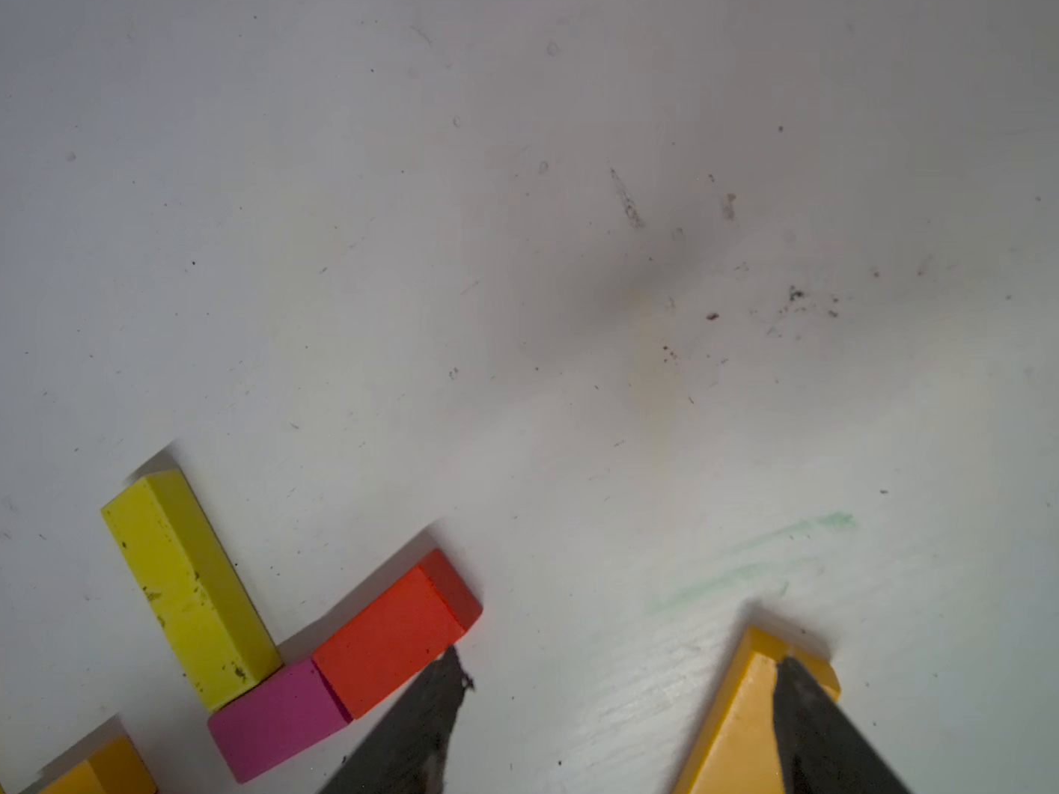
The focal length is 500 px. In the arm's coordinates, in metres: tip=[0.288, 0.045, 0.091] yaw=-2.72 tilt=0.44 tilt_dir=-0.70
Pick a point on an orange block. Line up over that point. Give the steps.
Orange block: pixel (426, 610)
Where the gripper would land: (651, 539)
Gap right in the image ≈ -0.077 m
Gap up in the image ≈ -0.025 m
Image right, in the arm's axes = (cos(yaw), sin(yaw)) = (cos(-2.72), sin(-2.72)) = (-0.912, -0.409)
Image up, in the arm's axes = (-sin(yaw), cos(yaw)) = (0.409, -0.912)
Move = gap right * image right + gap up * image up = -0.077 * (-0.912, -0.409) + (-0.025) * (0.409, -0.912) = (0.060, 0.054) m
Goal = tip + move = (0.288, 0.045) + (0.060, 0.054) = (0.348, 0.099) m
Length of the move = sqrt(0.060^2 + 0.054^2) = 0.081 m
Already lined up (within 0.02 m)? 0.081 >= 0.02, so no
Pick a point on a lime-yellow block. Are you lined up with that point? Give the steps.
Lime-yellow block: pixel (187, 578)
Where the gripper would land: (651, 539)
Gap right in the image ≈ -0.179 m
Gap up in the image ≈ -0.024 m
Image right, in the arm's axes = (cos(yaw), sin(yaw)) = (cos(-2.72), sin(-2.72)) = (-0.912, -0.409)
Image up, in the arm's axes = (-sin(yaw), cos(yaw)) = (0.409, -0.912)
Move = gap right * image right + gap up * image up = -0.179 * (-0.912, -0.409) + (-0.024) * (0.409, -0.912) = (0.153, 0.095) m
Goal = tip + move = (0.288, 0.045) + (0.153, 0.095) = (0.441, 0.140) m
Length of the move = sqrt(0.153^2 + 0.095^2) = 0.180 m
Lined up (within 0.02 m)? 0.180 >= 0.02, so no
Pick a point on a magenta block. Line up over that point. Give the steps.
Magenta block: pixel (287, 712)
Where the gripper would land: (651, 539)
Gap right in the image ≈ -0.136 m
Gap up in the image ≈ -0.068 m
Image right, in the arm's axes = (cos(yaw), sin(yaw)) = (cos(-2.72), sin(-2.72)) = (-0.912, -0.409)
Image up, in the arm's axes = (-sin(yaw), cos(yaw)) = (0.409, -0.912)
Move = gap right * image right + gap up * image up = -0.136 * (-0.912, -0.409) + (-0.068) * (0.409, -0.912) = (0.096, 0.118) m
Goal = tip + move = (0.288, 0.045) + (0.096, 0.118) = (0.384, 0.163) m
Length of the move = sqrt(0.096^2 + 0.118^2) = 0.152 m
Already lined up (within 0.02 m)? 0.152 >= 0.02, so no
